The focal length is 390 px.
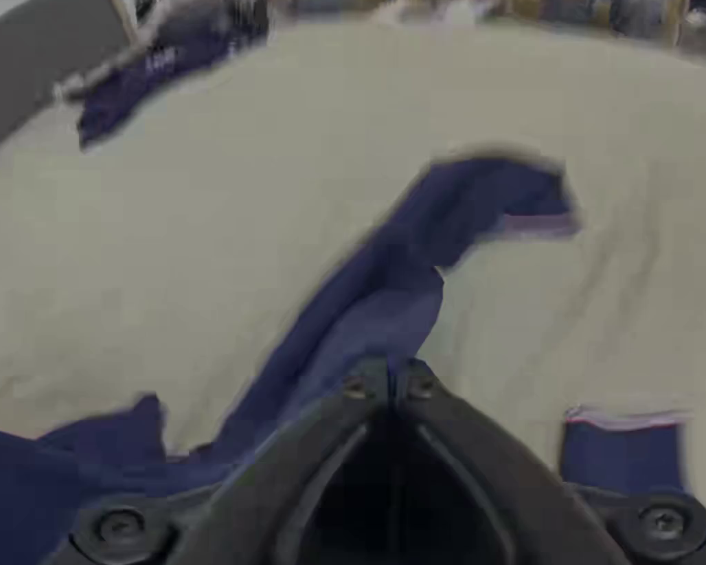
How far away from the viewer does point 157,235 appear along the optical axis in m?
0.427

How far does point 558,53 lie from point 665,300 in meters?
0.528

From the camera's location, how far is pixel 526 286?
0.956 feet

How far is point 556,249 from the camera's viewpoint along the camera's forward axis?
303 mm

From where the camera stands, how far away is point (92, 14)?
1.046m

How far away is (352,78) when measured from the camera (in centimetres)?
59.5

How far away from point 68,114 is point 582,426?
1.397 meters

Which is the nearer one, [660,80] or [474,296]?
[474,296]

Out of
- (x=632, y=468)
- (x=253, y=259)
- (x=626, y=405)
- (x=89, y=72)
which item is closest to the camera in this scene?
(x=632, y=468)

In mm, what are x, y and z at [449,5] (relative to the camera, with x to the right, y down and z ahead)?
(360, -1041, 1195)

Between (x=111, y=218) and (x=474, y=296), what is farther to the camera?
(x=111, y=218)

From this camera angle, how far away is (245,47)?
2.979ft

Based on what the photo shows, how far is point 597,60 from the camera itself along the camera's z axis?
507 millimetres

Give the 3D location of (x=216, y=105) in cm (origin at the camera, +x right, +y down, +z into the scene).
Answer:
(-26.0, -31.4, 64.4)

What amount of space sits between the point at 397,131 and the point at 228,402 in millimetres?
364

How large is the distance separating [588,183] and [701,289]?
16.0 cm

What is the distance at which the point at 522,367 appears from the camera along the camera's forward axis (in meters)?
0.255

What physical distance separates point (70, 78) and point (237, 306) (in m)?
1.440

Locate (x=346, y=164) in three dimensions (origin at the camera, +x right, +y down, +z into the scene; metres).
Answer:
(-0.009, -0.135, 0.436)

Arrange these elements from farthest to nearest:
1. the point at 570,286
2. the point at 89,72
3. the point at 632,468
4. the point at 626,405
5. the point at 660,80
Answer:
1. the point at 89,72
2. the point at 660,80
3. the point at 570,286
4. the point at 626,405
5. the point at 632,468

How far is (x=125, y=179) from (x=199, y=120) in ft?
0.570

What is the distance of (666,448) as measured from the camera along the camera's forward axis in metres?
0.166
